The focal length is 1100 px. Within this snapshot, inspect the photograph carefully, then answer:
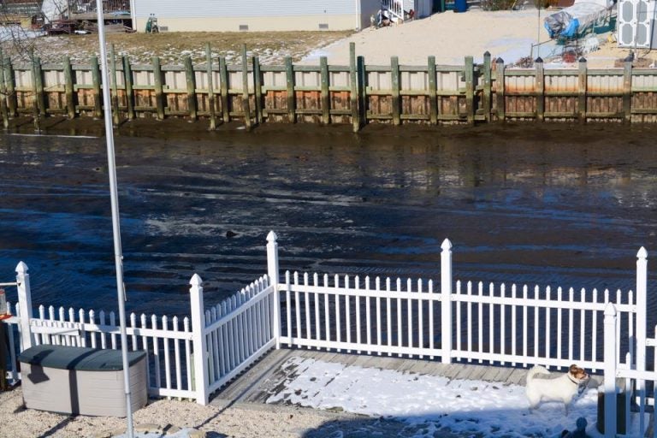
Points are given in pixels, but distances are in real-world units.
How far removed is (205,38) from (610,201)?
95.6 feet

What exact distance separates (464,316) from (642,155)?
15.3 m

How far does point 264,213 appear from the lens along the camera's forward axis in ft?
82.6

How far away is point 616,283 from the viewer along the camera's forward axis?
1869 cm

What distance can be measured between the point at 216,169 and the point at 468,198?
8206mm

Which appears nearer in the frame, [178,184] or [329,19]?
[178,184]

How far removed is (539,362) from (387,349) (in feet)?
6.20

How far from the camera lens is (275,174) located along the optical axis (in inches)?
1178

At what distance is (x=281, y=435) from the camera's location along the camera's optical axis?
11461mm

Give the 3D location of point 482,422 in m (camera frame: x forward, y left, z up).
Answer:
(11.59, -1.63, -2.15)

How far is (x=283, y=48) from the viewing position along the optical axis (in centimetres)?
4669

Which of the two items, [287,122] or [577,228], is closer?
[577,228]

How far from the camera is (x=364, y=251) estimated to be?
838 inches

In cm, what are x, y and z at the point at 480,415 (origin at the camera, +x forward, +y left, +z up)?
(1178, -163, -211)

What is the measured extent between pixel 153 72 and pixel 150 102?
4.01 feet

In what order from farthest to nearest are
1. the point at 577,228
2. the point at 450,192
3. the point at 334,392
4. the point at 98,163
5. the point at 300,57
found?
the point at 300,57
the point at 98,163
the point at 450,192
the point at 577,228
the point at 334,392

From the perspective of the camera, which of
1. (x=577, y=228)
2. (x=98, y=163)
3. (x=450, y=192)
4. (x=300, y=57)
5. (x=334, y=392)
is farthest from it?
(x=300, y=57)

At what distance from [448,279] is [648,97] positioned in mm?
21646

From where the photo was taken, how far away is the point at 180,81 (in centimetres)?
3766

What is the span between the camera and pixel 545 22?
41719 mm

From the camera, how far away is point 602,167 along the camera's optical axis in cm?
2908

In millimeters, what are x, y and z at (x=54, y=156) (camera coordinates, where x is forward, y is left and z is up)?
(34000, 8498, 1922)

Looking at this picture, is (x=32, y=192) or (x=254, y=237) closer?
(x=254, y=237)
